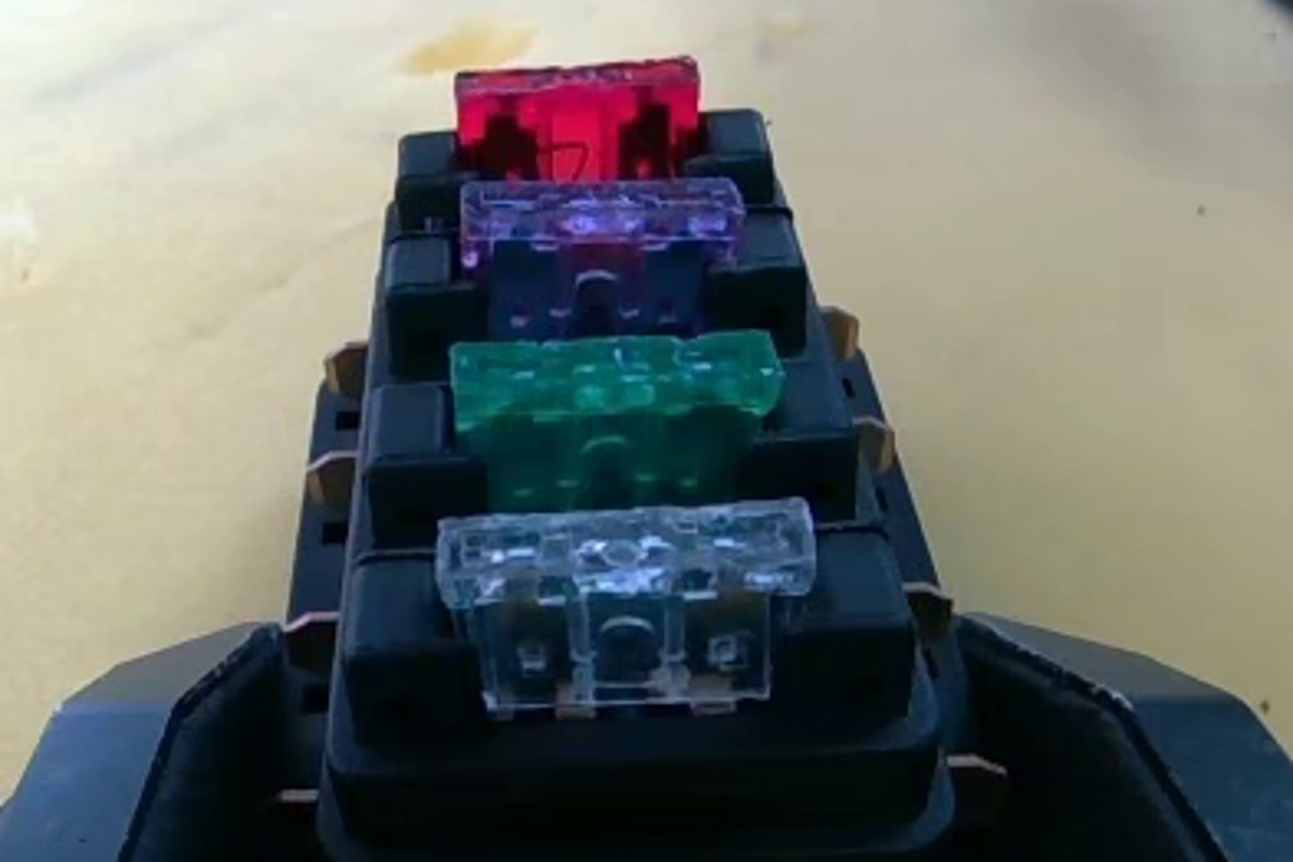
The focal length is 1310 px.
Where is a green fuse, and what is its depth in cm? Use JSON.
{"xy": [630, 419], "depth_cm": 8.5}
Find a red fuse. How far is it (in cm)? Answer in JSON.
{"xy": [547, 123], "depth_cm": 12.4}
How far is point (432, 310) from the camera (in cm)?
10.3
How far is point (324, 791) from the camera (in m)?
0.079
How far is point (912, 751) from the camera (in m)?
0.072
